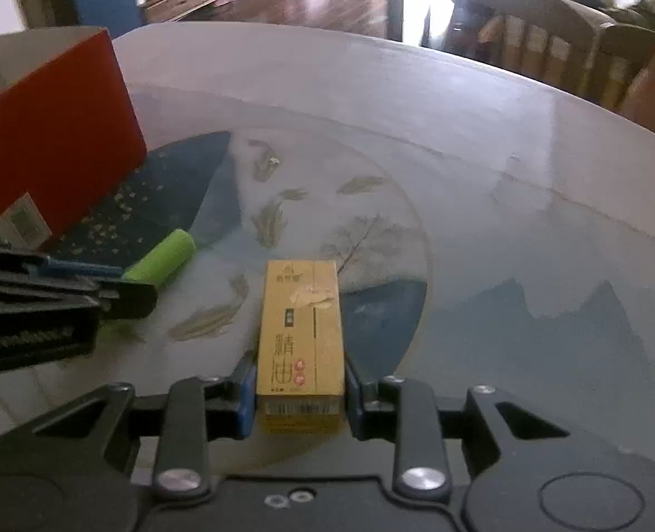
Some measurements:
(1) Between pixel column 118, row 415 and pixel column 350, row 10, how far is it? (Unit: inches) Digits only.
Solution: 123.0
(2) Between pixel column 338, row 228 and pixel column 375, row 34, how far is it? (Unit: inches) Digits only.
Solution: 97.2
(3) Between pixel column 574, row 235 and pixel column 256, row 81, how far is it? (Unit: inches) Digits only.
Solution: 11.6
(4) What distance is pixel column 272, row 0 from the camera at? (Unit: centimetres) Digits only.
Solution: 279.0
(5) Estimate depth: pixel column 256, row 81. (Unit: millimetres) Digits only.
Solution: 349
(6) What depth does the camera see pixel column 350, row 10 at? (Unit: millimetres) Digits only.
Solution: 2566
